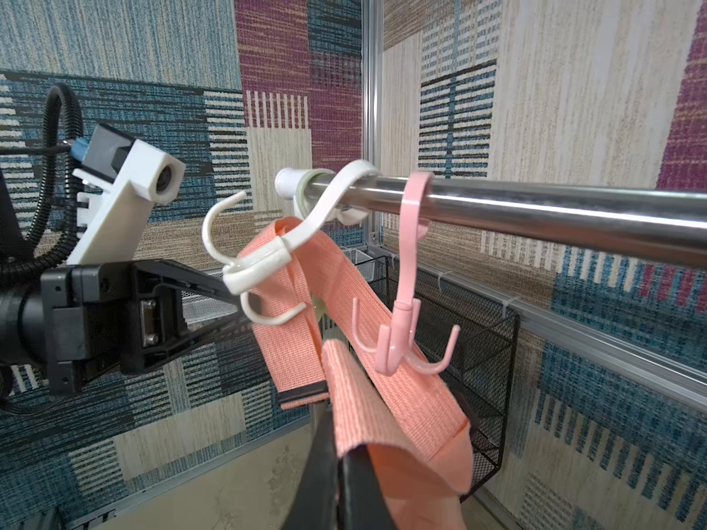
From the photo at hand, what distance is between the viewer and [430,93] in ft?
1.830

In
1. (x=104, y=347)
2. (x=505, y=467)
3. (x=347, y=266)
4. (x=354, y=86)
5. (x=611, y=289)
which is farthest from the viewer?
(x=354, y=86)

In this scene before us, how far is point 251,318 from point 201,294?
0.038 meters

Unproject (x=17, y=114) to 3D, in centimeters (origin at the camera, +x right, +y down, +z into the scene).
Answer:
(-48.4, -20.2, 40.0)

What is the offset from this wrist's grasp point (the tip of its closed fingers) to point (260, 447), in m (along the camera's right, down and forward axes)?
(-0.213, 0.344, 0.588)

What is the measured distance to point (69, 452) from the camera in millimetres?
545

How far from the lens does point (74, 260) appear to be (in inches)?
6.99

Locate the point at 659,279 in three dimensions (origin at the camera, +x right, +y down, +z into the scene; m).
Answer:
(0.344, 0.015, 0.355)

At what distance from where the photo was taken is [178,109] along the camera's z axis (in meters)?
0.504

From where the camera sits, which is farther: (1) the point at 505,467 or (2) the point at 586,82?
(1) the point at 505,467

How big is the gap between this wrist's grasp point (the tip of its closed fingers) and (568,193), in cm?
11.4

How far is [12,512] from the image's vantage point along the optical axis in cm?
51.9

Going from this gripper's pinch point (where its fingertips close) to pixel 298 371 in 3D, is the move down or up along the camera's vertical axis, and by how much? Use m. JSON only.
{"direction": "down", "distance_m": 0.029}

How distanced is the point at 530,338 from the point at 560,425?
0.130 meters

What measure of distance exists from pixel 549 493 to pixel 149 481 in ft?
2.612

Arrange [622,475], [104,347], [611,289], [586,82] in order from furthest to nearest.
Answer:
1. [622,475]
2. [611,289]
3. [586,82]
4. [104,347]

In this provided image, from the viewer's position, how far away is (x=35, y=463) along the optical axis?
519mm

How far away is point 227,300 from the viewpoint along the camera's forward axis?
217 millimetres

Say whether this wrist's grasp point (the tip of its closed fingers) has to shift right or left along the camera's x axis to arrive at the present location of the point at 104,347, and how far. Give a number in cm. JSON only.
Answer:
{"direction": "left", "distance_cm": 15.2}

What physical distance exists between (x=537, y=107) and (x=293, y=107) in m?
0.435

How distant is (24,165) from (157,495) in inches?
23.61

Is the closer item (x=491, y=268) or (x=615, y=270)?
(x=615, y=270)

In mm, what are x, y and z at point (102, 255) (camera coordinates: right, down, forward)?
(-166, -6, 187)

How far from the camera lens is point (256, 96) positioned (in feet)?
1.862

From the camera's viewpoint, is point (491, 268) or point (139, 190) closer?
point (139, 190)

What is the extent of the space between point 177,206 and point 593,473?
78.8 cm

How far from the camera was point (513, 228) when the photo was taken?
12.7 cm
